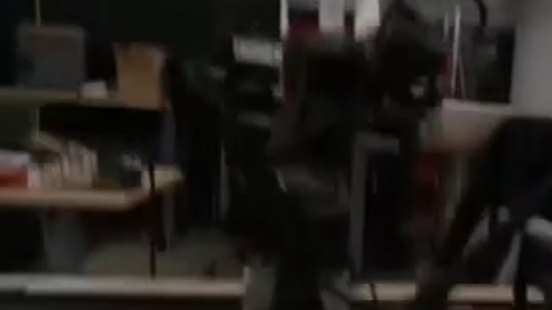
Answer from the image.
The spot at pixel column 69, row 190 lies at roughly 81 inches from the camera.
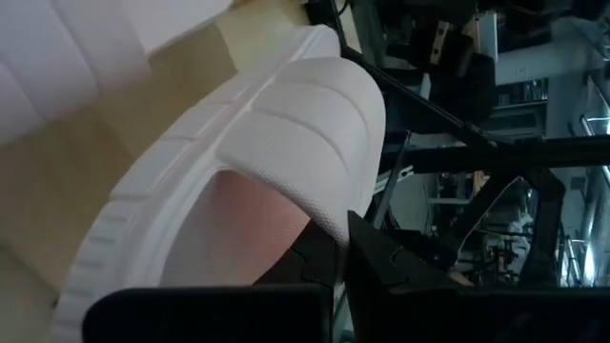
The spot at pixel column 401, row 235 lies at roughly 28 inches from the camera.
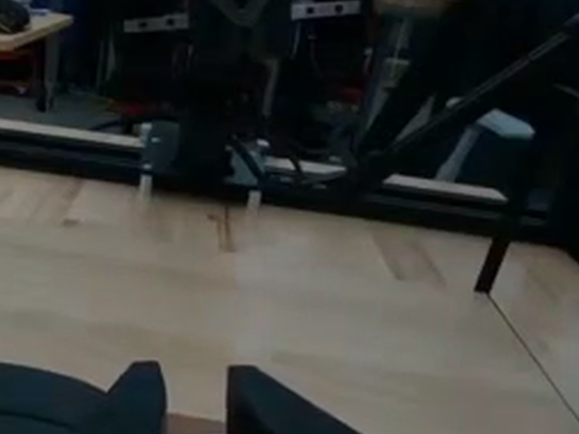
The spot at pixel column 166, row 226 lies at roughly 26 inches from the camera.
